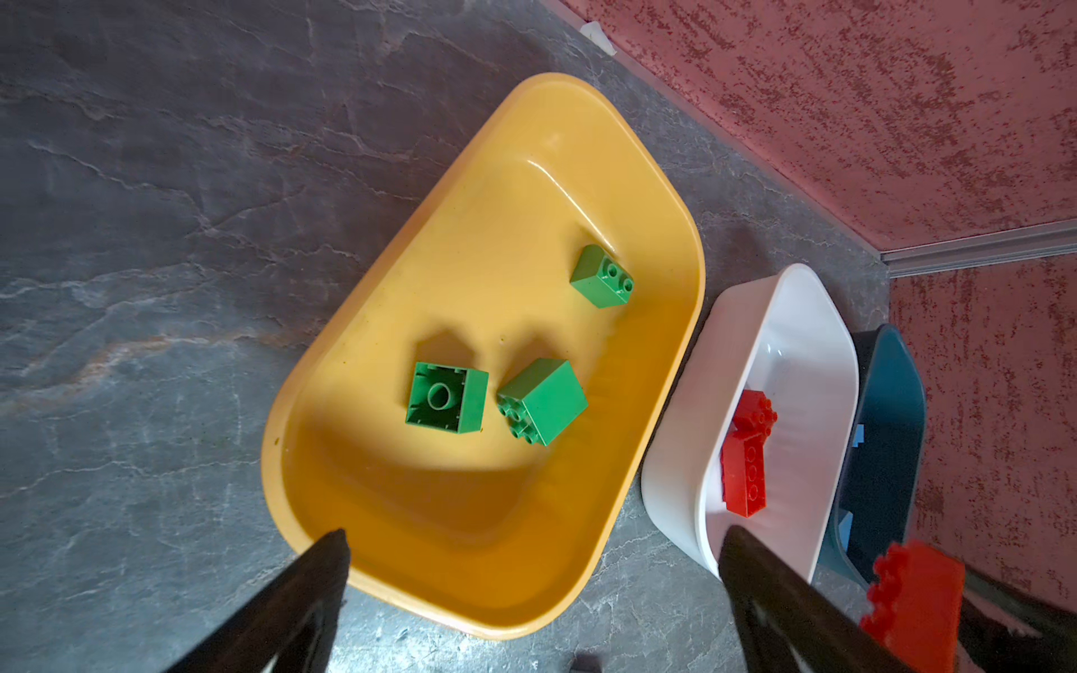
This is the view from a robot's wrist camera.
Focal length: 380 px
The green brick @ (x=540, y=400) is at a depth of 8.5 inches.
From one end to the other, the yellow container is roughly 9.6 inches.
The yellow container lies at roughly 8.9 inches from the camera.
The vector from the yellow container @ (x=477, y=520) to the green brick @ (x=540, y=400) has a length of 3.1 inches.
